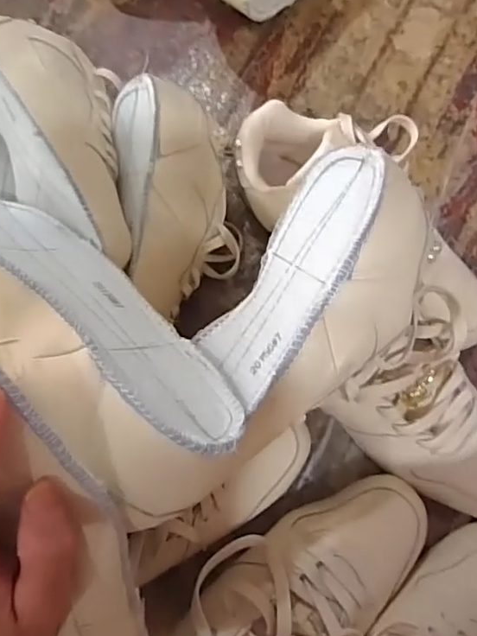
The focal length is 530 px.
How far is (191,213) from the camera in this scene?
398 mm

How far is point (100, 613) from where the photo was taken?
0.261 meters

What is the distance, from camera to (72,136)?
370 millimetres

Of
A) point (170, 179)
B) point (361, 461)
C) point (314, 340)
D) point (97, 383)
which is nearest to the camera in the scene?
point (97, 383)

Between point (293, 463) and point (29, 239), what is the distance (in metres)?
0.241

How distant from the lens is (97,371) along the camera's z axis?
0.254 metres

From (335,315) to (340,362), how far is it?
0.028 meters

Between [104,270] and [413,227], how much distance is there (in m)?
0.189

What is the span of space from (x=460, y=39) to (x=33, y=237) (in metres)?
0.454

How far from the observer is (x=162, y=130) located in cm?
38.3

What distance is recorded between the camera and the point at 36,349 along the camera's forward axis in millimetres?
282

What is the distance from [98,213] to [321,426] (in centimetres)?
23.7

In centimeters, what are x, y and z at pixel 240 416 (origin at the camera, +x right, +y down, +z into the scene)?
(0.1, 5.0, 27.0)

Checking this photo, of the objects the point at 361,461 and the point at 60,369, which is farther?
the point at 361,461

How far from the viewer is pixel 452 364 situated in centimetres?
36.8

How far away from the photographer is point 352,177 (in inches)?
11.31

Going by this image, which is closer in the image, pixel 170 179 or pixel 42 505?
pixel 42 505

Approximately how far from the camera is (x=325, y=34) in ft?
1.744

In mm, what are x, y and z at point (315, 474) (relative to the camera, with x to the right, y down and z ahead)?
(62, 126, 423)

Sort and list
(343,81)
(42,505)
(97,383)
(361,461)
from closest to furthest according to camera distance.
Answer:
(42,505) < (97,383) < (361,461) < (343,81)

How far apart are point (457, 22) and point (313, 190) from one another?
0.362m

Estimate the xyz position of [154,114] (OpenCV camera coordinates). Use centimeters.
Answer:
(-6.1, -14.7, 38.5)

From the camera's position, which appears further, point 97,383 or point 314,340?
point 314,340
